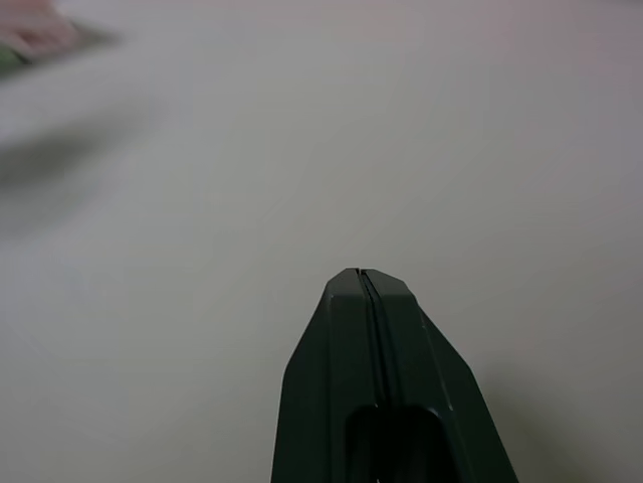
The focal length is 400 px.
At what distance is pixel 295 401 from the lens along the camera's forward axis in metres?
0.06

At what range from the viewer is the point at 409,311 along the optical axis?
7.1 centimetres

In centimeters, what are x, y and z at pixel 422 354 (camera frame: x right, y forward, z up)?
(1.7, 6.5, -1.9)

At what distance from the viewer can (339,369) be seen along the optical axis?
0.06 meters

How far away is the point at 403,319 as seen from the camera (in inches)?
2.72

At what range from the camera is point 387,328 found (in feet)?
0.22

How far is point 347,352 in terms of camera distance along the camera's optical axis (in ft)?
0.21

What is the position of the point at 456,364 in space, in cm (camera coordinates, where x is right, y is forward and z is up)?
(2.3, 6.6, -2.1)

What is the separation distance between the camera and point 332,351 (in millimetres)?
64

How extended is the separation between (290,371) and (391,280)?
3.1 cm

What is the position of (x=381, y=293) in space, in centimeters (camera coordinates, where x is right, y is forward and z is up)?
(1.2, 7.3, -1.0)

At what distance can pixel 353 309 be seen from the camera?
6.9cm

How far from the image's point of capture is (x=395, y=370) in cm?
6.2
